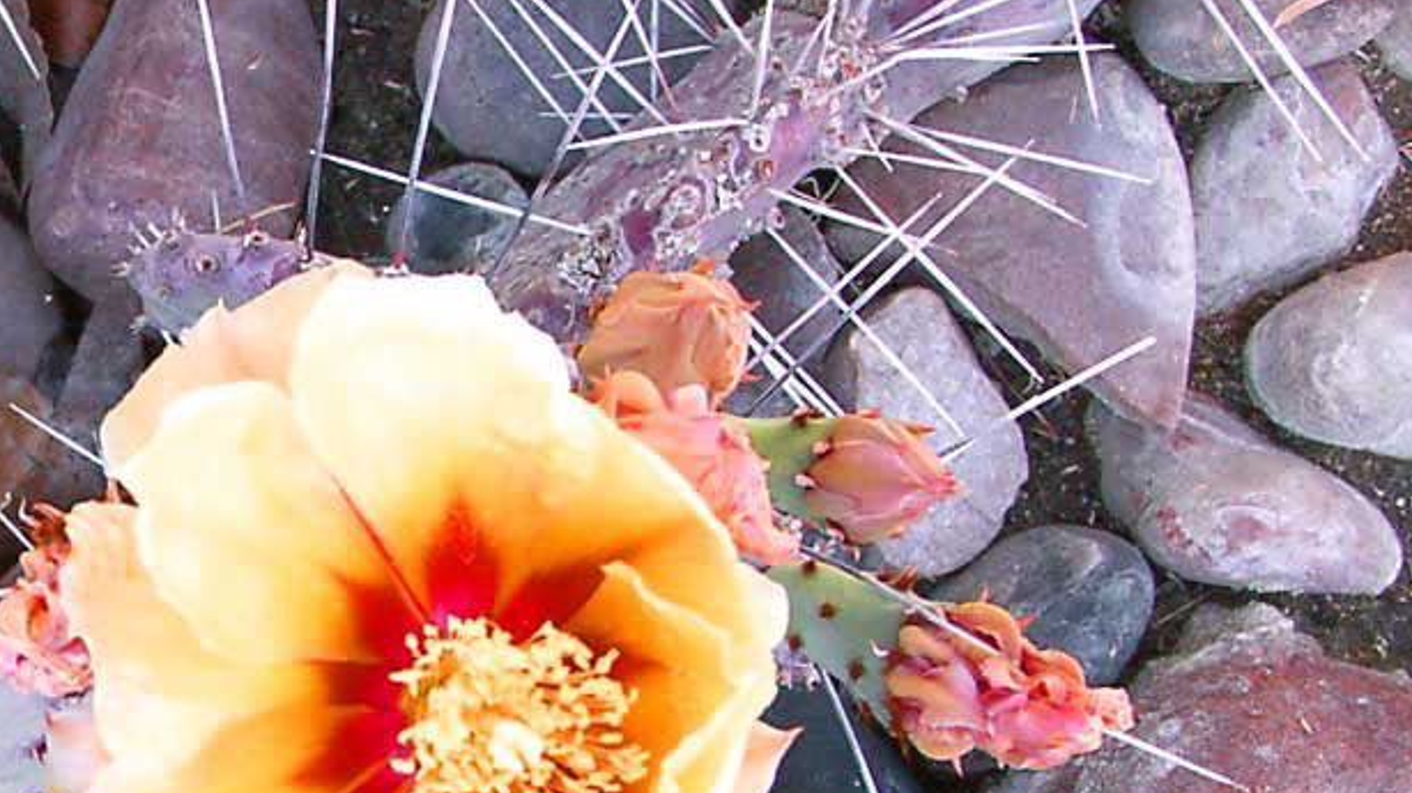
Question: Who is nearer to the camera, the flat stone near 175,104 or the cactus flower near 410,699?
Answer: cactus flower

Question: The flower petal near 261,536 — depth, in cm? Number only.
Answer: 30.8

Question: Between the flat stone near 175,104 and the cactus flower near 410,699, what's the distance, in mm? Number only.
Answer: 184

